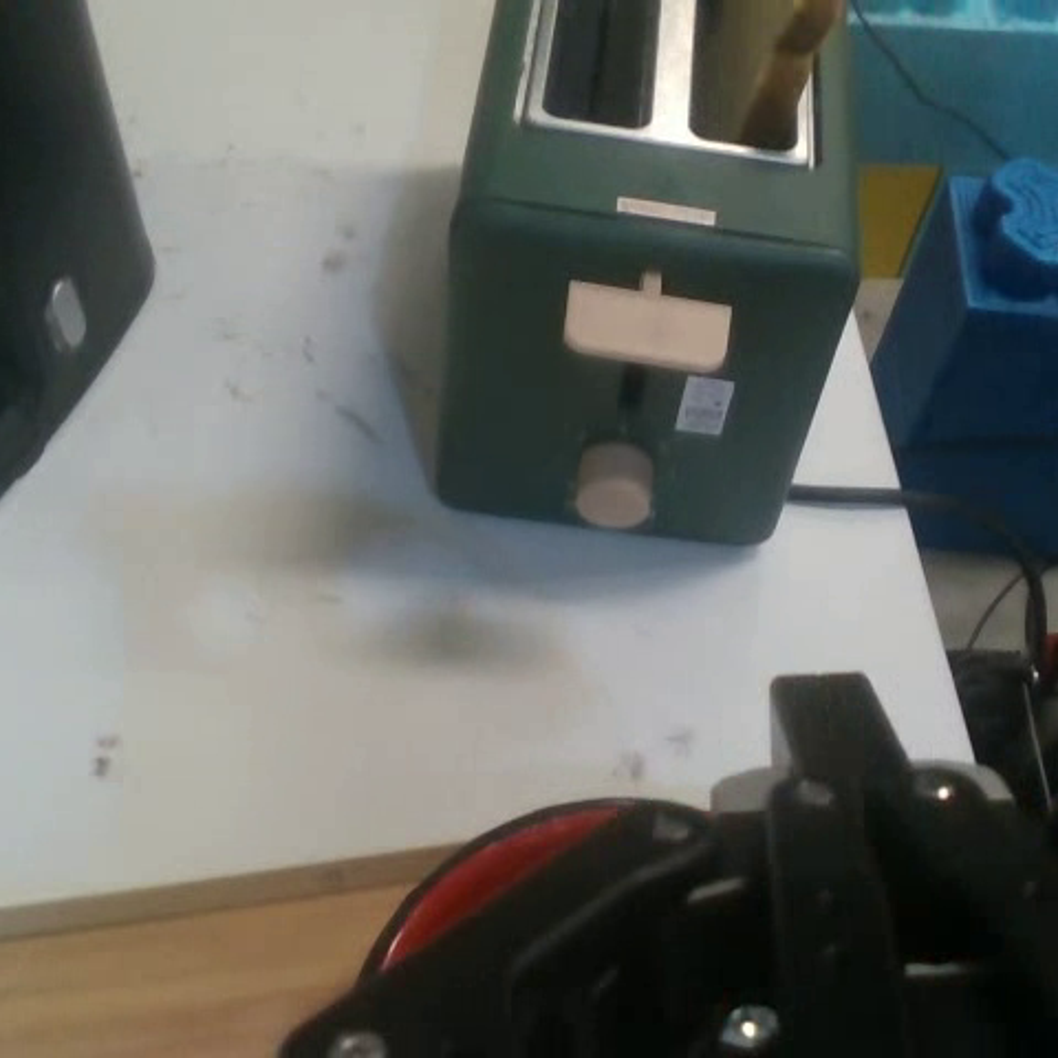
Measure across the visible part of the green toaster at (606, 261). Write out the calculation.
Physical span ~ 12.3 cm
Edge pixels: (451, 251), (856, 279)
Apparent span = sqrt((856 - 451)**2 + (279 - 251)**2) = 406 px
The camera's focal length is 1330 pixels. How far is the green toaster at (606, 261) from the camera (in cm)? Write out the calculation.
Depth = focal length * physical span / apparent span = 1330 * 12.3 / 406 = 40.3 cm
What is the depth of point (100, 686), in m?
0.457
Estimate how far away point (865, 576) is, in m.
0.524
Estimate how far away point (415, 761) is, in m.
0.453
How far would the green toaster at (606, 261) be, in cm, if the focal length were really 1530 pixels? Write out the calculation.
Depth = focal length * physical span / apparent span = 1530 * 12.3 / 406 = 46.4 cm
